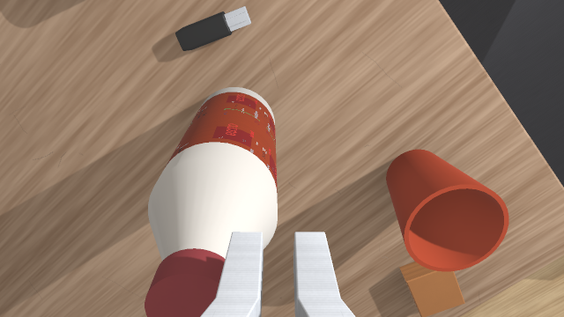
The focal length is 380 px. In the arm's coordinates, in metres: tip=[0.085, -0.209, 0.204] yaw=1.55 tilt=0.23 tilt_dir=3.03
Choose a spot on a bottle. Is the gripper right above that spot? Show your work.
Bottle: pixel (211, 199)
Going straight down, the gripper lands at: (274, 93)
Error right in the picture ~ -0.026 m
Error up in the picture ~ -0.005 m
Picture right, in the arm's axes = (cos(yaw), sin(yaw)) = (cos(1.55), sin(1.55)) = (0.021, 1.000)
Picture up, in the arm's axes = (-sin(yaw), cos(yaw)) = (-1.000, 0.021)
Move = error right * picture right + error up * picture up = -0.026 * (0.021, 1.000) + (-0.005) * (-1.000, 0.021) = (0.004, -0.026) m
Target = tip + move = (0.085, -0.209) + (0.004, -0.026) = (0.089, -0.235) m
Distance to move = sqrt(0.004**2 + (-0.026)**2) = 0.026 m
Lined up (within 0.02 m)? 0.026 >= 0.02, so no
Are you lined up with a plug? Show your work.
Plug: pixel (211, 28)
Going straight down, the gripper lands at: (274, 93)
Error right in the picture ~ -0.042 m
Error up in the picture ~ 0.048 m
Picture right, in the arm's axes = (cos(yaw), sin(yaw)) = (cos(1.55), sin(1.55)) = (0.021, 1.000)
Picture up, in the arm's axes = (-sin(yaw), cos(yaw)) = (-1.000, 0.021)
Move = error right * picture right + error up * picture up = -0.042 * (0.021, 1.000) + 0.048 * (-1.000, 0.021) = (-0.049, -0.041) m
Target = tip + move = (0.085, -0.209) + (-0.049, -0.041) = (0.036, -0.250) m
Distance to move = sqrt((-0.049)**2 + (-0.041)**2) = 0.064 m
Lined up (within 0.02 m)? 0.064 >= 0.02, so no
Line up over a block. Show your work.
Block: pixel (432, 289)
Going straight down, the gripper lands at: (274, 93)
Error right in the picture ~ 0.142 m
Error up in the picture ~ -0.173 m
Picture right, in the arm's axes = (cos(yaw), sin(yaw)) = (cos(1.55), sin(1.55)) = (0.021, 1.000)
Picture up, in the arm's axes = (-sin(yaw), cos(yaw)) = (-1.000, 0.021)
Move = error right * picture right + error up * picture up = 0.142 * (0.021, 1.000) + (-0.173) * (-1.000, 0.021) = (0.176, 0.138) m
Target = tip + move = (0.085, -0.209) + (0.176, 0.138) = (0.261, -0.071) m
Distance to move = sqrt(0.176**2 + 0.138**2) = 0.224 m
Lined up before the move (within 0.02 m)? 0.224 >= 0.02, so no
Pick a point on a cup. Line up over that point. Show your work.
Cup: pixel (447, 217)
Going straight down, the gripper lands at: (274, 93)
Error right in the picture ~ 0.134 m
Error up in the picture ~ -0.088 m
Picture right, in the arm's axes = (cos(yaw), sin(yaw)) = (cos(1.55), sin(1.55)) = (0.021, 1.000)
Picture up, in the arm's axes = (-sin(yaw), cos(yaw)) = (-1.000, 0.021)
Move = error right * picture right + error up * picture up = 0.134 * (0.021, 1.000) + (-0.088) * (-1.000, 0.021) = (0.091, 0.132) m
Target = tip + move = (0.085, -0.209) + (0.091, 0.132) = (0.176, -0.077) m
Distance to move = sqrt(0.091**2 + 0.132**2) = 0.160 m
Lined up before the move (within 0.02 m)? 0.160 >= 0.02, so no
